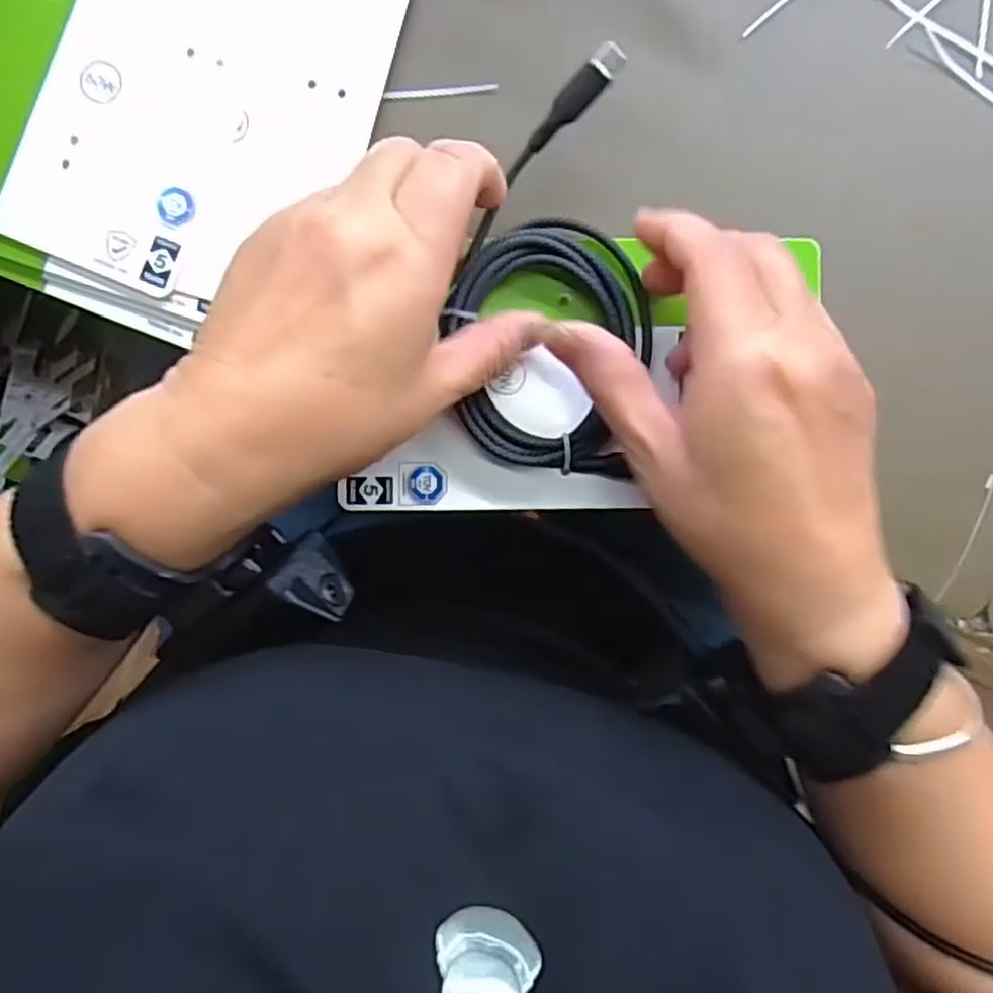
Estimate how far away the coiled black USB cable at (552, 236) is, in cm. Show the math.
Edge pixels: (610, 41), (610, 479)
Actual size ~ 15.5 cm
Size in pixels = 479 - 41 = 438 px
Focal length ~ 730 px
Depth = focal length * actual size / size in pixels = 730 * 15.5 / 438 = 25.8 cm
